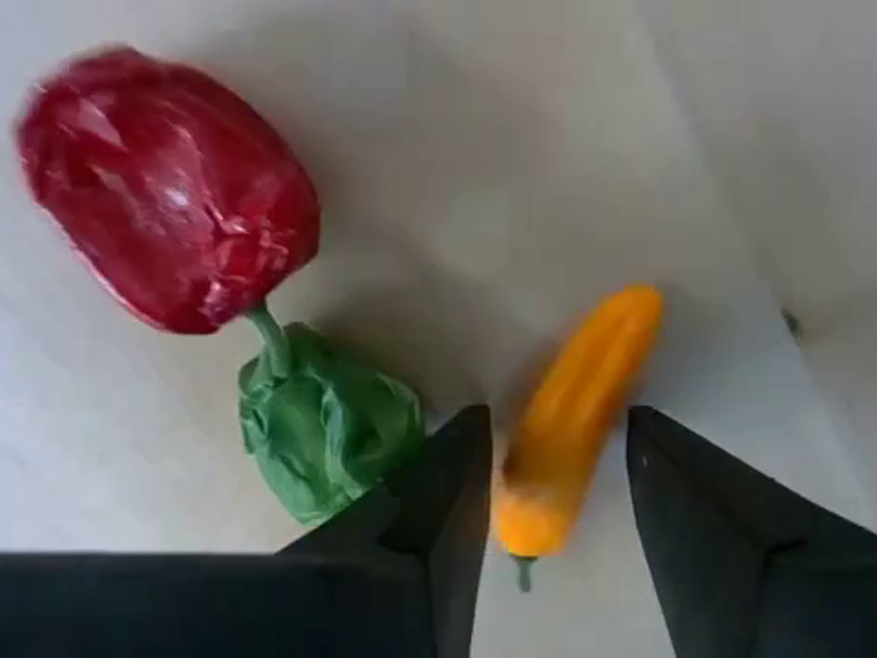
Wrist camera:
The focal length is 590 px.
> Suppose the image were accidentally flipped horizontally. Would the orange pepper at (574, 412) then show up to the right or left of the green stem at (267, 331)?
left
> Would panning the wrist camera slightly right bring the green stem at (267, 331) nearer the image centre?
no
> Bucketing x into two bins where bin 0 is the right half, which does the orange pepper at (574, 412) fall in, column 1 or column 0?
column 0
